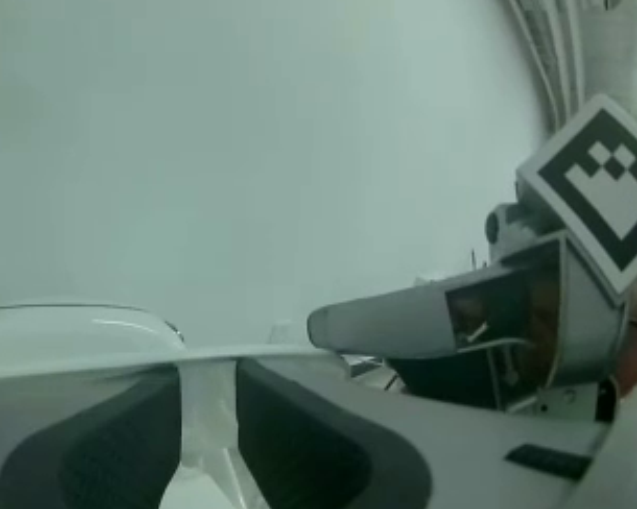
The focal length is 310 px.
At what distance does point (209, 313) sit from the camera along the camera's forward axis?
29.70 inches

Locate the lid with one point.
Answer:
(55,357)

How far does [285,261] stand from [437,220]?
2.989 ft

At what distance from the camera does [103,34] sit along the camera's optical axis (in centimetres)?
37.1

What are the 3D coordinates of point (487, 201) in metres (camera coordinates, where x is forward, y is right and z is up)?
(1.984, 1.057, 0.301)

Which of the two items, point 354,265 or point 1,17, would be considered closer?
point 1,17

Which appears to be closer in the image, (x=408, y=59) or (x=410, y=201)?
(x=408, y=59)

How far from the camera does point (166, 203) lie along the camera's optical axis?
1.875 feet

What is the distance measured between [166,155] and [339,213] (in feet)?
1.86

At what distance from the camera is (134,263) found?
1.856ft

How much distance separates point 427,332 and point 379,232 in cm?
105.7

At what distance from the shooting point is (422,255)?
1.50 metres

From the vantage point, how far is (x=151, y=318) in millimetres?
360

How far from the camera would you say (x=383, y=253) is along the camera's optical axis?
1.24 metres

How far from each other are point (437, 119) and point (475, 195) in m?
0.68

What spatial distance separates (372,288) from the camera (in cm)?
127.1

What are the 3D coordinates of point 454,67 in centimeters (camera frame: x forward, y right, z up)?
(127.6, 63.5, 76.8)
